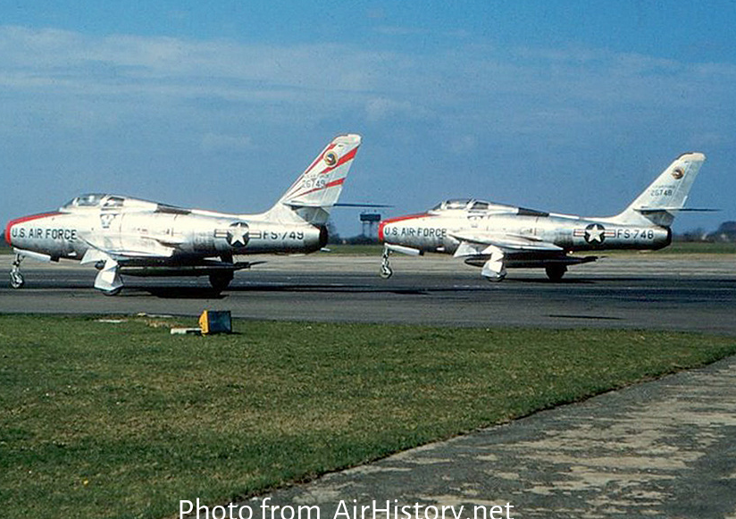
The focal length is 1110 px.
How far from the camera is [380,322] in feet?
85.5

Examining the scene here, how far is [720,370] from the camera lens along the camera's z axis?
1726 cm

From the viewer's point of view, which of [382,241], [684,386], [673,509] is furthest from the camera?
[382,241]

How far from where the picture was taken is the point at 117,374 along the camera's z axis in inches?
620

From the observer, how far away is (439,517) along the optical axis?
7.98 metres

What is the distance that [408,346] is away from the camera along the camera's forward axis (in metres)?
20.2

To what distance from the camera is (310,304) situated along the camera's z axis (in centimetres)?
3206

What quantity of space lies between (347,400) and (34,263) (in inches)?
2375

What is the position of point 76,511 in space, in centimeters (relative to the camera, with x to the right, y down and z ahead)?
(-214, 185, 812)

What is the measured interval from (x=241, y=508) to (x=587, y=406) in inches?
250

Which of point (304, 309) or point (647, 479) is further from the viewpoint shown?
point (304, 309)

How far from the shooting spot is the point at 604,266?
65.1m

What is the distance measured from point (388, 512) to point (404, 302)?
82.6ft

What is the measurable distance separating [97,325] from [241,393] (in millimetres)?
10283

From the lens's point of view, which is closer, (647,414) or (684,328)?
(647,414)

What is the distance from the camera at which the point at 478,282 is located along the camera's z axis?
152ft

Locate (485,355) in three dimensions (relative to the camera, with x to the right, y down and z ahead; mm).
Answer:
(1975, 1624, 18750)

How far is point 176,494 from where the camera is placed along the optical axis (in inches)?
341

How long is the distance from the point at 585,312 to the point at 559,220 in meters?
18.4

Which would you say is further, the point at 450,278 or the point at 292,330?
the point at 450,278

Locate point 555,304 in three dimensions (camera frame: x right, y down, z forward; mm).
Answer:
(5522, 1319, 32952)

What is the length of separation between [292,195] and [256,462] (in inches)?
1090

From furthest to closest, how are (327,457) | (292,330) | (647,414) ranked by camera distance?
(292,330), (647,414), (327,457)
